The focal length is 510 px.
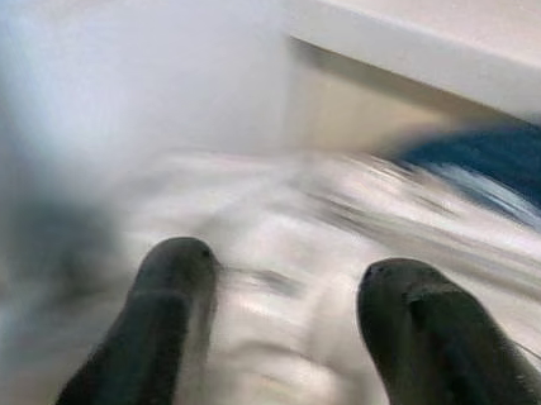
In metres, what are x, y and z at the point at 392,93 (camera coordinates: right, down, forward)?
(0.079, -0.071, 0.340)

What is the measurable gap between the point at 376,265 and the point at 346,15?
274 mm

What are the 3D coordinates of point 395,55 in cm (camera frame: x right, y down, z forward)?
(7.8, -9.2, 32.8)

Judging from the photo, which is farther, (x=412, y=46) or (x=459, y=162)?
(x=412, y=46)

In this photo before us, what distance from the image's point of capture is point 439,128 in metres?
0.330

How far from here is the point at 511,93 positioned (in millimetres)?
295

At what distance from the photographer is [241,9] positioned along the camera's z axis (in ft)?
1.005

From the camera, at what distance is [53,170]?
0.798 feet

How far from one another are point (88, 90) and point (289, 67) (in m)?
0.174

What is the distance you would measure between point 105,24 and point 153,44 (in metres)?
0.034

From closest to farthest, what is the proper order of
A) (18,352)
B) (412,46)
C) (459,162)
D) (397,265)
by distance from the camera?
(397,265)
(18,352)
(459,162)
(412,46)

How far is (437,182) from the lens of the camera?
0.825 ft

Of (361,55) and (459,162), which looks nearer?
(459,162)

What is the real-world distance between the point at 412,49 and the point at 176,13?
14.7 cm

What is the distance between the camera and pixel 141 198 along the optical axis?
0.785ft

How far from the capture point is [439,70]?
0.315 metres

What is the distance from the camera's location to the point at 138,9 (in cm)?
23.9

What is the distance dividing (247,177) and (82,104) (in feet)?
0.277

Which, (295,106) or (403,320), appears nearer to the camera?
(403,320)

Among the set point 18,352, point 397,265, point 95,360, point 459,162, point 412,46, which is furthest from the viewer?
point 412,46

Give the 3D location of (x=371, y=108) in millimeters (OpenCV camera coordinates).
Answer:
(69, -64, 355)

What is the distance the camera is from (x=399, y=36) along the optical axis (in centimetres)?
32.5

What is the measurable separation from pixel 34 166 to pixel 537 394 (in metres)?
0.226
